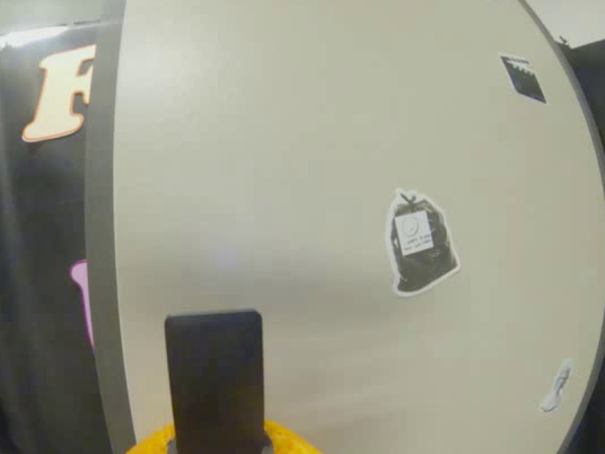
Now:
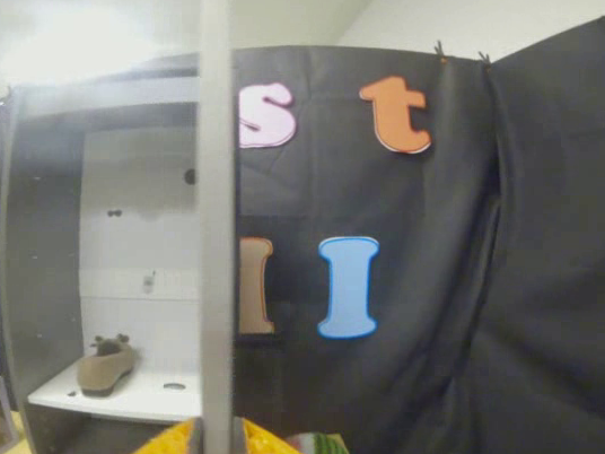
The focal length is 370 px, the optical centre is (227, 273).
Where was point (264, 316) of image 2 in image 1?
hidden
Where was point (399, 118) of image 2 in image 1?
hidden
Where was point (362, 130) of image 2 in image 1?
hidden
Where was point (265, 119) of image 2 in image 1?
hidden
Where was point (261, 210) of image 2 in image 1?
hidden
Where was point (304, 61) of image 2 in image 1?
hidden
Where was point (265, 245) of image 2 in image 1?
hidden
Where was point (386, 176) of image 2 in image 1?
hidden
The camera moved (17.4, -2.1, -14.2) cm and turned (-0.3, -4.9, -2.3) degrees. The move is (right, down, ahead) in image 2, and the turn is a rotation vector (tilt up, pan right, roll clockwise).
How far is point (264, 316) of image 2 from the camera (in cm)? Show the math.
In image 1: hidden, so can't triangulate
Estimated depth ≈ 95.3 cm
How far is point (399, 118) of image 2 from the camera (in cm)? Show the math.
In image 1: hidden, so can't triangulate
Estimated depth ≈ 83.8 cm
